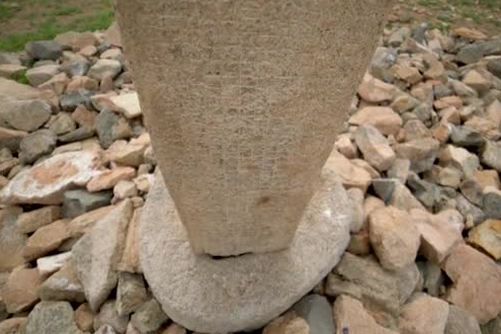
(1) please estimate depth for the flat slab rock at (x=241, y=274)
(Unit: m)
Solution: I'd say 1.30 m.
(2) When you look at this picture and think about how far things are from the camera, which would you say is nearer, pixel (x=442, y=151) or the gray rock at (x=101, y=254)?
Solution: the gray rock at (x=101, y=254)
(3) how far the reddish rock at (x=475, y=283) from the flat slab rock at (x=241, y=274)
(Unit: m)
Solution: I'd say 0.95 m.
(4) How far away from the viewer does pixel (x=489, y=243) sit? (Unit: m)
Solution: About 1.70 m from the camera.
(5) Identify the one closer to the camera: pixel (x=22, y=127) or the reddish rock at (x=475, y=283).
Solution: The reddish rock at (x=475, y=283) is nearer the lens.
(6) Would pixel (x=278, y=126) be more than 0.6 m from the camera in this shot? Yes or no?
Solution: Yes.
(7) distance from the gray rock at (x=101, y=254) to pixel (x=278, y=126)? (Unit: m)
Solution: Around 0.95 m.
